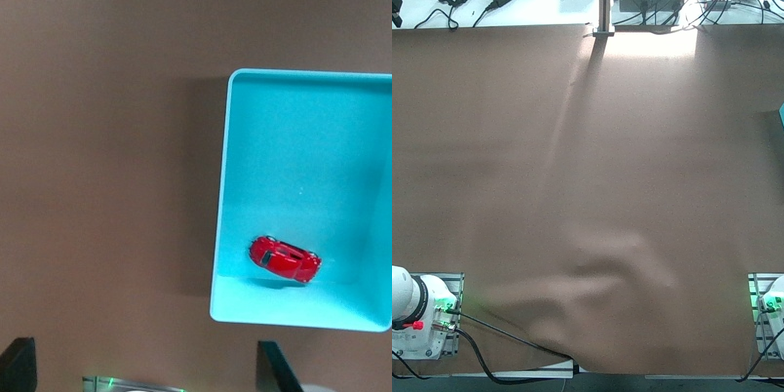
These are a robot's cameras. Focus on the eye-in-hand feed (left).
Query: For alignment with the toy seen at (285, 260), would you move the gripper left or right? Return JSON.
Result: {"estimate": "right"}
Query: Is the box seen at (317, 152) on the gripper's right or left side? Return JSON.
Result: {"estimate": "right"}
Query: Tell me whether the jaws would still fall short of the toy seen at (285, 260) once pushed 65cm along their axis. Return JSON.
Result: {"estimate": false}
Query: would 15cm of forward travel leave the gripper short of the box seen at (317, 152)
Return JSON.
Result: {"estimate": true}
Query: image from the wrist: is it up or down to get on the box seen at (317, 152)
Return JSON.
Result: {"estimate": "up"}
